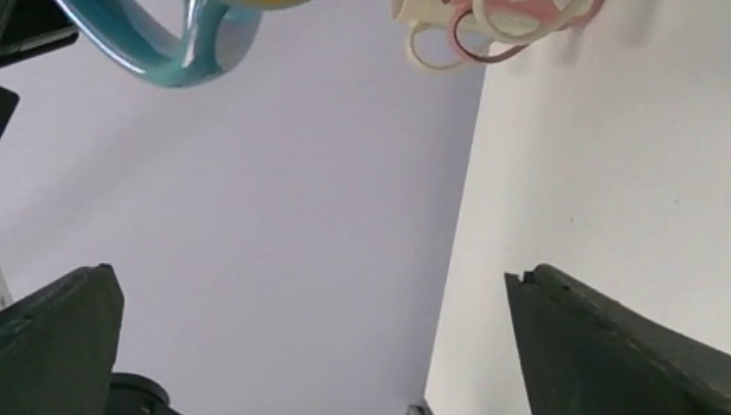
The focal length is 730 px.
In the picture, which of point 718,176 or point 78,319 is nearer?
point 78,319

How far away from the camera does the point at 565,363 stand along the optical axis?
12.1 cm

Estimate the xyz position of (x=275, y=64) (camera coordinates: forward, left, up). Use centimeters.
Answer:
(86.1, 10.9, 17.0)

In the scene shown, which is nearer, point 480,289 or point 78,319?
point 78,319

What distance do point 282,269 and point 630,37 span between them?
52.1cm

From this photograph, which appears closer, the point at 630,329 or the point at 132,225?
the point at 630,329

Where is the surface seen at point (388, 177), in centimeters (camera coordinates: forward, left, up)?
(90.5, -2.6, 3.7)

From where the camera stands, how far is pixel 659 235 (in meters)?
0.460

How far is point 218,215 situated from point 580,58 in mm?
474

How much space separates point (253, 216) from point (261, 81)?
0.541 feet

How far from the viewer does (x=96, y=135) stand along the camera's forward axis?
850 mm

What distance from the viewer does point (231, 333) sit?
3.009ft

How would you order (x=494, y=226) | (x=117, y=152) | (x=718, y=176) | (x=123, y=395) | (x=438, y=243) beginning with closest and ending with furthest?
1. (x=718, y=176)
2. (x=123, y=395)
3. (x=494, y=226)
4. (x=117, y=152)
5. (x=438, y=243)

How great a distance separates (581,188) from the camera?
569mm

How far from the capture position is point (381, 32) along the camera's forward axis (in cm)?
87.4

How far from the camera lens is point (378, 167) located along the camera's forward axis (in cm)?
90.1

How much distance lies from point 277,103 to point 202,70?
719mm

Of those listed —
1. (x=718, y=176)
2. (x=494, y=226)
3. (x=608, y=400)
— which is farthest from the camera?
(x=494, y=226)

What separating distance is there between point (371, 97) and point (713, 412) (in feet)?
2.702

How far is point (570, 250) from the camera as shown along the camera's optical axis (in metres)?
0.576

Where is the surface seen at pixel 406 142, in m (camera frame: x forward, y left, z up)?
(0.901, -0.049, 0.080)

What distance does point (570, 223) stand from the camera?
1.909 feet

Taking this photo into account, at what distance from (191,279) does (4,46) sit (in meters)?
0.706
